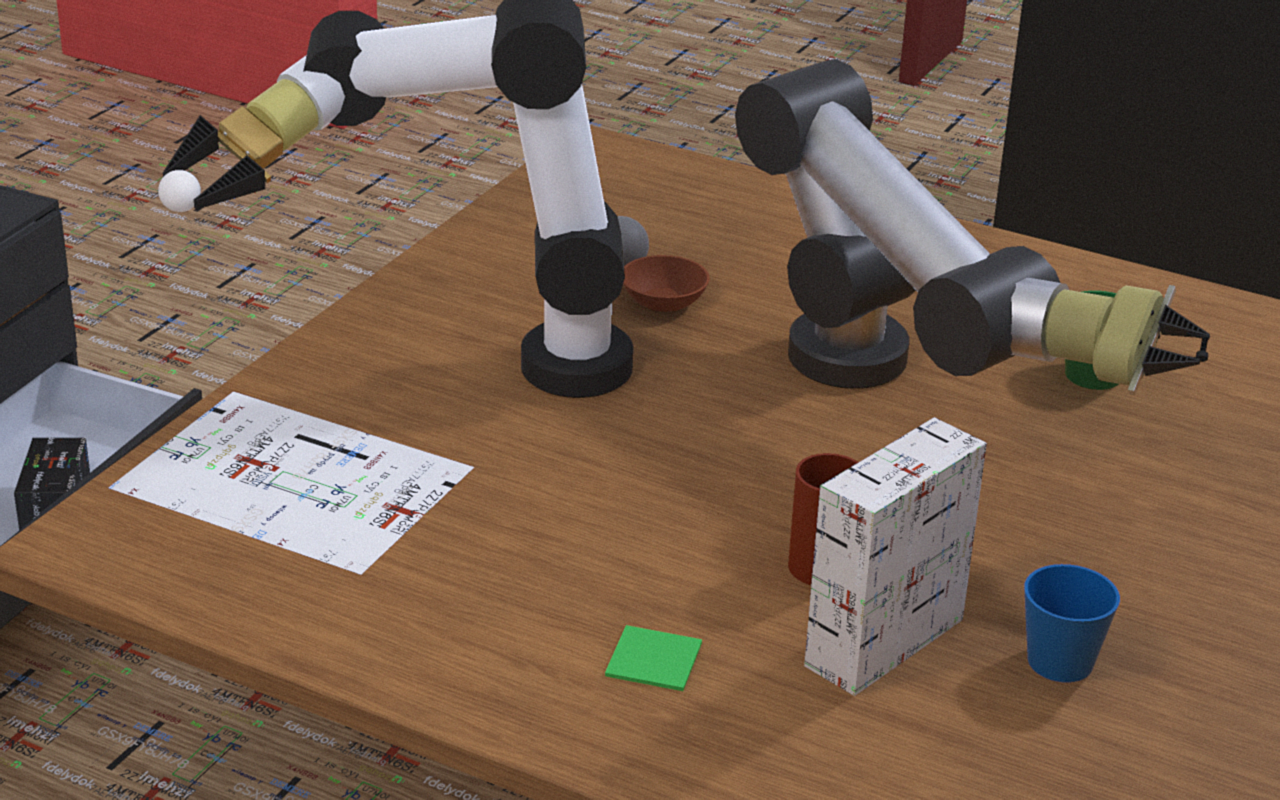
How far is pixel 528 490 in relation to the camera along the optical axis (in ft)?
7.190

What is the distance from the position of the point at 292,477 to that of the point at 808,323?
606 mm

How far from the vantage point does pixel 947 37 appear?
185.63 inches

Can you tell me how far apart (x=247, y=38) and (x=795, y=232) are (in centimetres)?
198.8

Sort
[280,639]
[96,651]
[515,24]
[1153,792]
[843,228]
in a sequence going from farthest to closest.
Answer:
[96,651] → [843,228] → [515,24] → [280,639] → [1153,792]

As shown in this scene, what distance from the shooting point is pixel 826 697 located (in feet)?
6.332

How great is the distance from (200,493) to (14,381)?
77.3cm

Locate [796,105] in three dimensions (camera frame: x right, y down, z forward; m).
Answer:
(0.164, -0.309, 2.289)

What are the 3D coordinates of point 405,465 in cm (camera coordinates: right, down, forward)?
(-23.9, 6.7, 222.2)

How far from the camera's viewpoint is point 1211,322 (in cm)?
252.9

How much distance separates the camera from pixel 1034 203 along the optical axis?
3.725m

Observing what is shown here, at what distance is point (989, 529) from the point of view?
215.9 centimetres

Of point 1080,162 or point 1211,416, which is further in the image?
point 1080,162

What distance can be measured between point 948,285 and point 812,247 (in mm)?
267

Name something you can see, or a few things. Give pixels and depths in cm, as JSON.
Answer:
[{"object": "bowl", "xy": [665, 282], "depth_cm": 255.3}, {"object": "box", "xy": [893, 554], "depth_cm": 188.2}]

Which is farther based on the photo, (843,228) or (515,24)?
(843,228)

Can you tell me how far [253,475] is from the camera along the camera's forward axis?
2.198 meters

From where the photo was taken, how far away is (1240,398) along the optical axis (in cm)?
238.7
